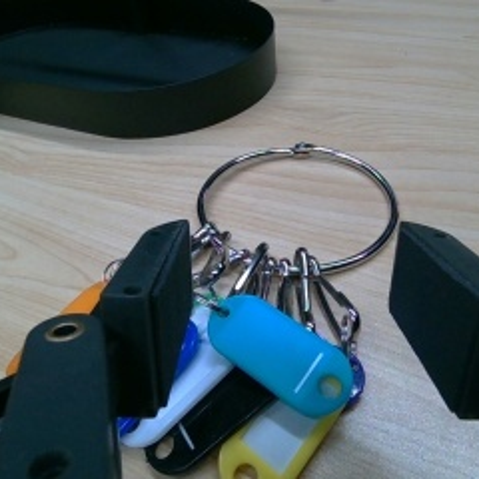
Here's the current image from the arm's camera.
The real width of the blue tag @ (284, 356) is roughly 2.0 cm.
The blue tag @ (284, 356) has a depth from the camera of 12.5 cm.
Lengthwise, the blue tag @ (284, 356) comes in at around 4.6 cm.
